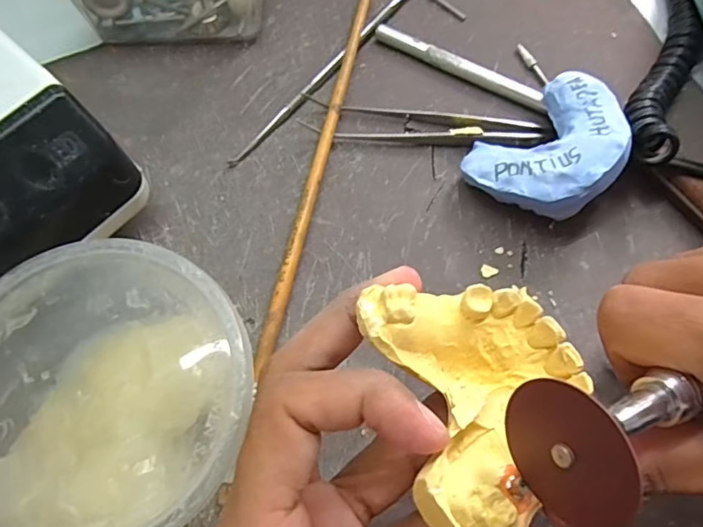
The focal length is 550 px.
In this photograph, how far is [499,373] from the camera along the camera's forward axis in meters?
0.16

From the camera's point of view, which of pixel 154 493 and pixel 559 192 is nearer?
pixel 154 493

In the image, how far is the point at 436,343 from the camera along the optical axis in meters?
0.15

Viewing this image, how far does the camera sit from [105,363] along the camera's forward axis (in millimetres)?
201

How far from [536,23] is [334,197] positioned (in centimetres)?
14.5

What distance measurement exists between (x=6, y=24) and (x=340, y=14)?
166mm

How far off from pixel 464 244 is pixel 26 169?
170 mm

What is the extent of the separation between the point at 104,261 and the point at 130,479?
0.249ft

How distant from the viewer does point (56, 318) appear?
0.621 feet

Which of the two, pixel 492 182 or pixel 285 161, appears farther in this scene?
pixel 285 161

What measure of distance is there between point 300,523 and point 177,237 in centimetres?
15.0

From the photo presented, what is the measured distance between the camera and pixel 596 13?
0.942ft

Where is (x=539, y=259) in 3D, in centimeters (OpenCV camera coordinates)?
(8.2, -0.1, 23.7)

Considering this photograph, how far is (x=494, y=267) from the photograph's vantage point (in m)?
0.23

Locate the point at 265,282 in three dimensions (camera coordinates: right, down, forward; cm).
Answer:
(-3.7, 0.8, 23.5)

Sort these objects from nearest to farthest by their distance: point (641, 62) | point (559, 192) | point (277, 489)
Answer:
point (277, 489) → point (559, 192) → point (641, 62)

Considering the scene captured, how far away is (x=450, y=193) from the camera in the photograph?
9.81 inches

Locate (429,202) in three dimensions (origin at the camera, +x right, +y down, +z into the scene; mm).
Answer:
(35, -28, 248)

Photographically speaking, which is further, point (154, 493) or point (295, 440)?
point (154, 493)

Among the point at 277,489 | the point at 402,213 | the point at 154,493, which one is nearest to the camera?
the point at 277,489

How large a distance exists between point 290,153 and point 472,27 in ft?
0.39

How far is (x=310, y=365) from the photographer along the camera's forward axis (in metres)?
0.16

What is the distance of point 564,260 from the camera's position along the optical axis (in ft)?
0.78
